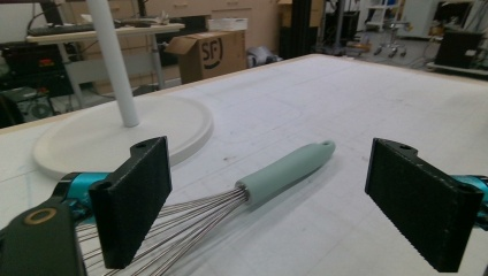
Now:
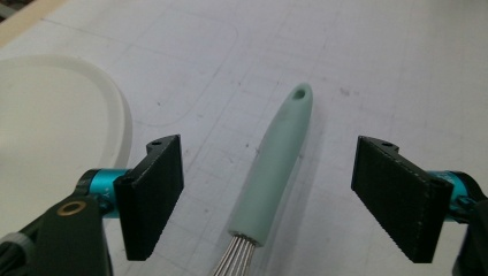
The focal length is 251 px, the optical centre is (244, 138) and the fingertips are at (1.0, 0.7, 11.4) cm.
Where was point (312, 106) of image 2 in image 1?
[333, 154]
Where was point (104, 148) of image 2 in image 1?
[188, 138]
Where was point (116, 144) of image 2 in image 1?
[195, 139]
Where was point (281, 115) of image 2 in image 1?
[305, 146]
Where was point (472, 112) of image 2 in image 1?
out of view
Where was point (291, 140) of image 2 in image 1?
[303, 160]
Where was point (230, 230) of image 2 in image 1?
[237, 183]
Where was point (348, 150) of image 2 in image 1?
[349, 188]
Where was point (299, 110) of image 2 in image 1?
[320, 149]
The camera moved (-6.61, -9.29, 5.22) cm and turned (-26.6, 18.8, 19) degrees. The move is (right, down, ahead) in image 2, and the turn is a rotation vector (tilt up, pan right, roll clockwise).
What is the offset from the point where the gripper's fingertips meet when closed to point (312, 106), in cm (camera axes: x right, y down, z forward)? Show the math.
In image 1: (333, 154)
Lens distortion: small
With the camera's turn undone = (333, 154) rotated by (26.6, -18.8, -19) degrees = (232, 17)
Parallax in y = 17 - 106 = -89 px
Pixels from centre = 17 - 138 = -121 px
Depth = (focal length * move down - pixels from centre * move ahead) / parallax = (251 * (-9.29) - (-121) * 5.22) / (-89) = (-2331.79 - (-631.62)) / (-89) = -1700.17 / (-89) = 19.1 cm
Right of the camera = (x - centre x) * depth / focal length = (312 - 244) * 19.1 / 251 = 5.2 cm
Down from the camera = (y - centre y) * depth / focal length = (106 - 138) * 19.1 / 251 = -2.4 cm
From the fingertips = (right, down, depth) - fingertips = (5.2, -2.4, 19.1) - (1.0, 0.7, 11.4) = (4.2, -3.1, 7.7) cm
Between the fingers? no
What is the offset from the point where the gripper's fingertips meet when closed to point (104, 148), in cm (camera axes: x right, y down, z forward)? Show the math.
In image 1: (188, 138)
Lens distortion: small
With the camera's turn undone = (188, 138) rotated by (26.6, -18.8, -19) degrees = (61, 45)
Parallax in y = 45 - 148 = -103 px
Pixels from centre = 45 - 138 = -93 px
Depth = (focal length * move down - pixels from centre * move ahead) / parallax = (251 * (-9.29) - (-93) * 5.22) / (-103) = (-2331.79 - (-485.46)) / (-103) = -1846.33 / (-103) = 17.9 cm
Right of the camera = (x - centre x) * depth / focal length = (104 - 244) * 17.9 / 251 = -10.0 cm
Down from the camera = (y - centre y) * depth / focal length = (148 - 138) * 17.9 / 251 = 0.7 cm
From the fingertips = (right, down, depth) - fingertips = (-10.0, 0.7, 17.9) - (1.0, 0.7, 11.4) = (-11.0, 0.0, 6.5) cm
Between the fingers? no
